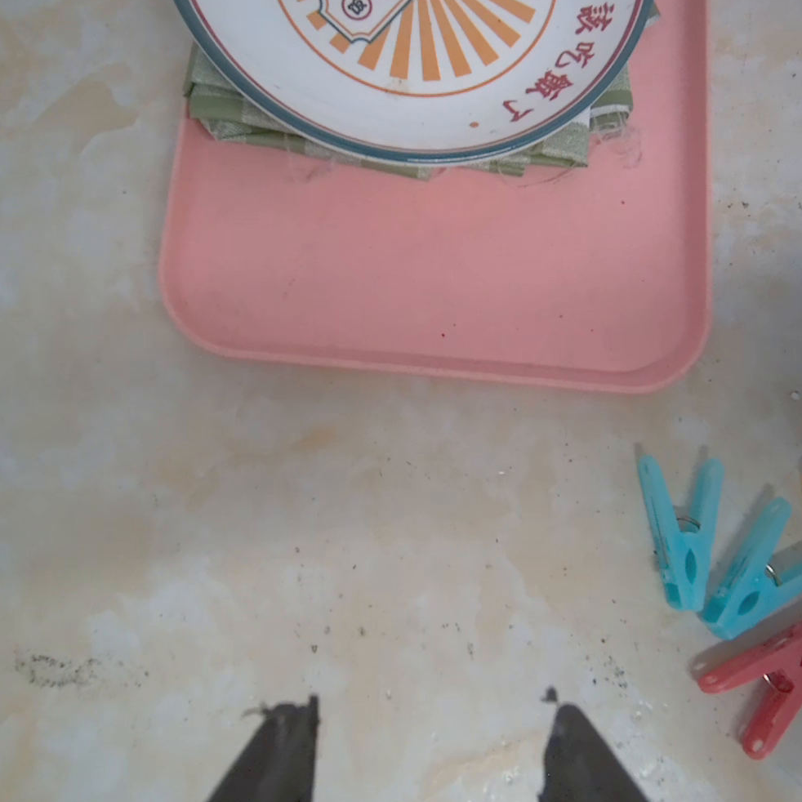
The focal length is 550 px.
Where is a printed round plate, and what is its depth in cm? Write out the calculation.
Pixel: (426, 24)
Edges: (190, 27), (641, 27)
Size in the image = 641 - 190 = 451 px
Actual size ≈ 17.3 cm
Depth = focal length × actual size / size in the image = 550 × 17.3 / 451 = 21.1 cm
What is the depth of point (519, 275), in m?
0.228
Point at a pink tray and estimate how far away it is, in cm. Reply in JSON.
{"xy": [546, 276], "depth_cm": 22.9}
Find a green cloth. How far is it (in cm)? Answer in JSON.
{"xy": [230, 117], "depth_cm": 21.7}
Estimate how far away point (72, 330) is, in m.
0.219
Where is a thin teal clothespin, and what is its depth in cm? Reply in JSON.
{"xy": [682, 549], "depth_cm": 20.5}
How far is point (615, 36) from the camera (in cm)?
22.0
